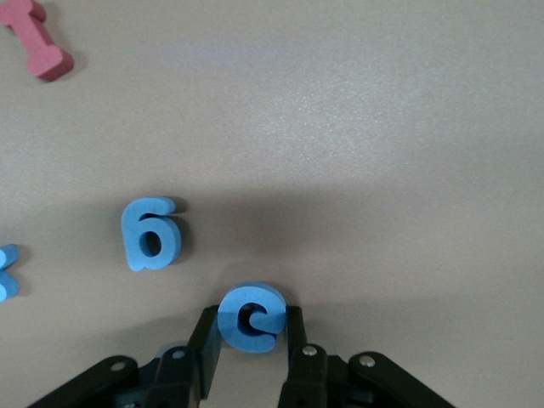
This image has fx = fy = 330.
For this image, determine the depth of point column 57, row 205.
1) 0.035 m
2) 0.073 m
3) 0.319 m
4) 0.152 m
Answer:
4
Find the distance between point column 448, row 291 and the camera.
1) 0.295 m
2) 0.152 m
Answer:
2
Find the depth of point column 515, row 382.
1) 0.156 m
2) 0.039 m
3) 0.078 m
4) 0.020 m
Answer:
1
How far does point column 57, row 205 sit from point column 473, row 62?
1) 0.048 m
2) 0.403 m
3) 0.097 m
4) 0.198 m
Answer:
4
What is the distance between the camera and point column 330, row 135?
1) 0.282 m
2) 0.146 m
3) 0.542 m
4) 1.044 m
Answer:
2
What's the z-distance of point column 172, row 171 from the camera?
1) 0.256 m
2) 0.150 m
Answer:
2
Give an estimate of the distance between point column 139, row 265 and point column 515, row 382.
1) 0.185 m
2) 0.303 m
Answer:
1
